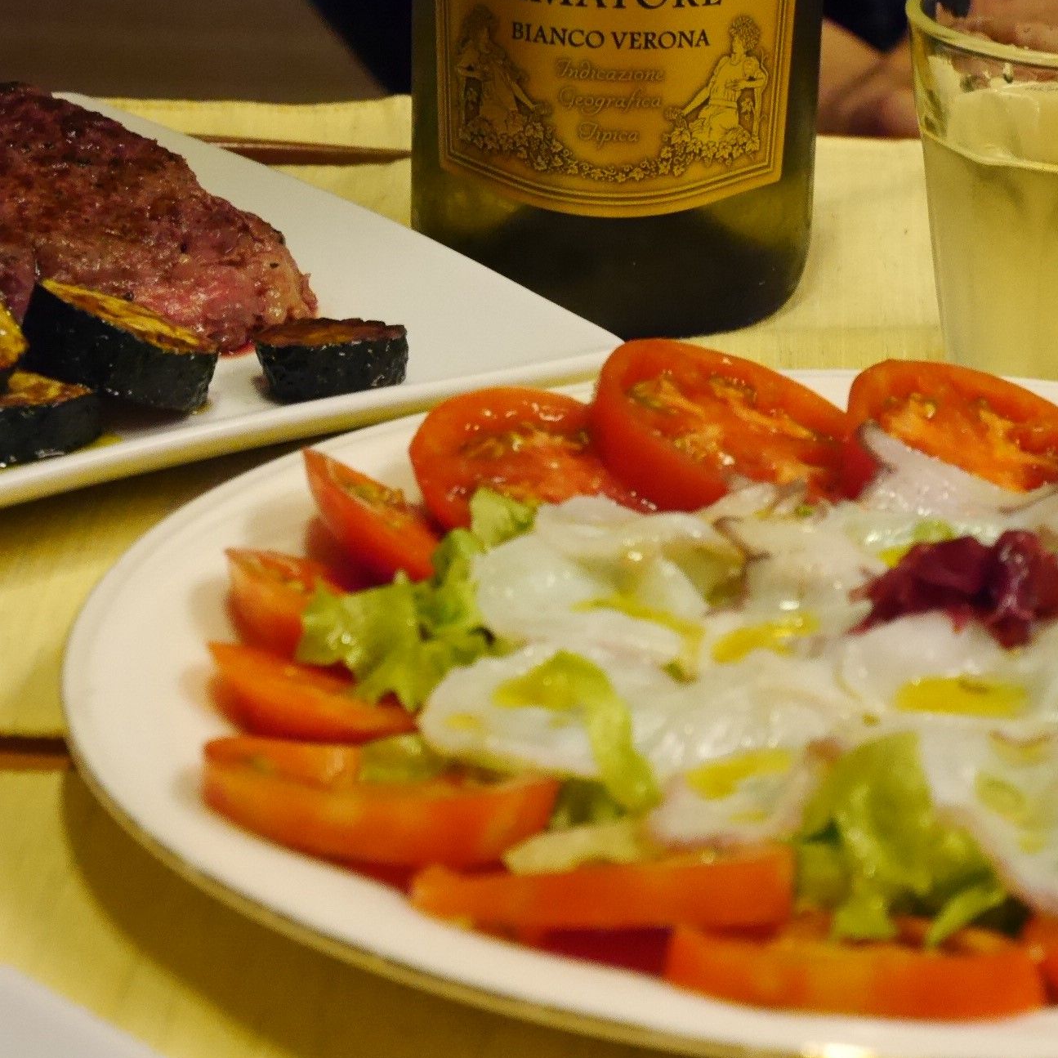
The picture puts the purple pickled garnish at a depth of 19 inches.
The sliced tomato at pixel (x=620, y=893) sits 17 inches from the camera.
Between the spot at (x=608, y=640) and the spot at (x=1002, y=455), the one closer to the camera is the spot at (x=608, y=640).
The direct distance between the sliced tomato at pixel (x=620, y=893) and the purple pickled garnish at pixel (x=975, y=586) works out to 4 inches.
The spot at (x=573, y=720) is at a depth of 18 inches.
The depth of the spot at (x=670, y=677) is 19 inches.
